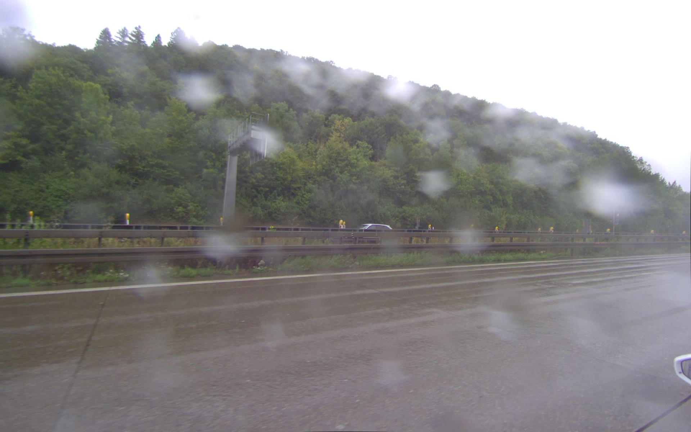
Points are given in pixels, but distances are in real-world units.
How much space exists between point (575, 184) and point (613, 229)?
36255mm

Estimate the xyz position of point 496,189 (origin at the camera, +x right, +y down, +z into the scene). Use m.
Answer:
(23.78, -4.51, 56.80)

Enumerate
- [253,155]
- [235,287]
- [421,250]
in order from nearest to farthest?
[235,287] < [421,250] < [253,155]

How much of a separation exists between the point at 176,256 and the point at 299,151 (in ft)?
136

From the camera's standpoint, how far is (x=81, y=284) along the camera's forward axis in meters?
7.85

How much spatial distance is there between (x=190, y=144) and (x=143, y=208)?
26.2ft

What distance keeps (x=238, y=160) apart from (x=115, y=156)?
1081 centimetres

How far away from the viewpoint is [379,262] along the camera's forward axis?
11895 mm

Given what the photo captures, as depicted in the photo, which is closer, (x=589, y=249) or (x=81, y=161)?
(x=589, y=249)

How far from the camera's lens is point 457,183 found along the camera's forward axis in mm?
53066

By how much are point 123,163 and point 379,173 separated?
27.8 meters

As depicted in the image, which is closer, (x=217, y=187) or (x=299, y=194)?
(x=217, y=187)

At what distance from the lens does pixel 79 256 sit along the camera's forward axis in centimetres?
800

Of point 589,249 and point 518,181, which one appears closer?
point 589,249

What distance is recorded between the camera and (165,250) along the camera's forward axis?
9.89 meters

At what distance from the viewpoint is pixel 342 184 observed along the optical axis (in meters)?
41.5

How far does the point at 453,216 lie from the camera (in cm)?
4724

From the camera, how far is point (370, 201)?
4150 centimetres

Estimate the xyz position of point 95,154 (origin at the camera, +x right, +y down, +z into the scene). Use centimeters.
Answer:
(-2213, -540, 3110)

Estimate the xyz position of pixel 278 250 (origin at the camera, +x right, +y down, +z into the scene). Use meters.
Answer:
(-2.06, 0.90, 10.47)

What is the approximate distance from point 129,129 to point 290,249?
35.2m

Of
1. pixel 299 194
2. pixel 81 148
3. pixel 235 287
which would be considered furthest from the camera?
pixel 299 194

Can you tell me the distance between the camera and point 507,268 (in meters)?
15.3
